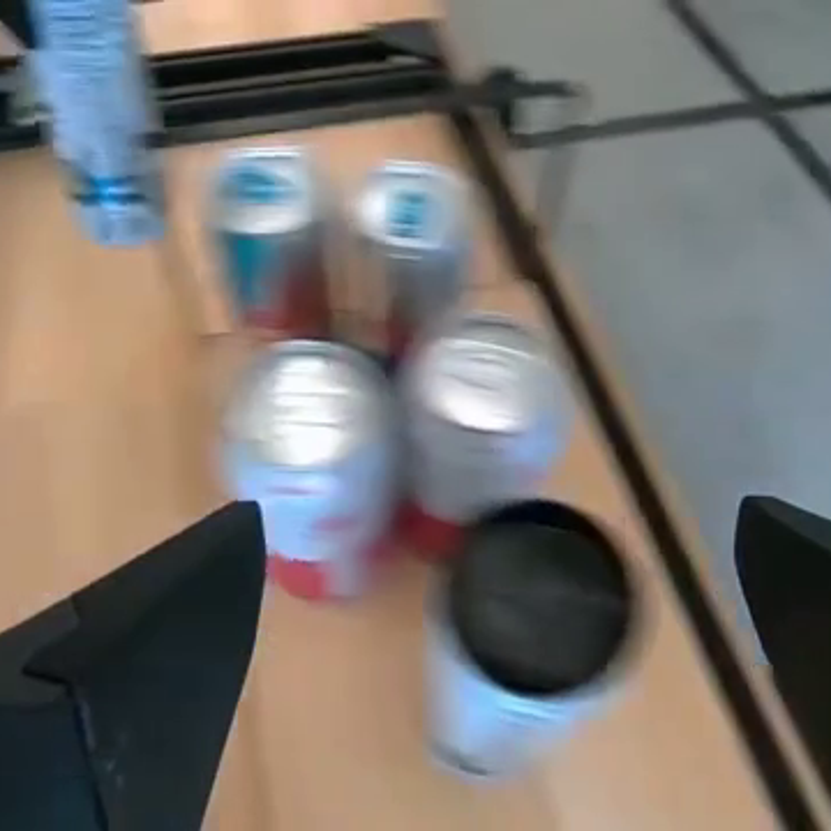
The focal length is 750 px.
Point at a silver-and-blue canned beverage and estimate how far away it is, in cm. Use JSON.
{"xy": [86, 58], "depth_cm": 33.9}
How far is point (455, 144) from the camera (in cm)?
60.2
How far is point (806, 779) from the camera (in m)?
0.330
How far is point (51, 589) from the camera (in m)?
0.391
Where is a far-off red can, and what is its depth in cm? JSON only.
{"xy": [485, 395], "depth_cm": 26.8}
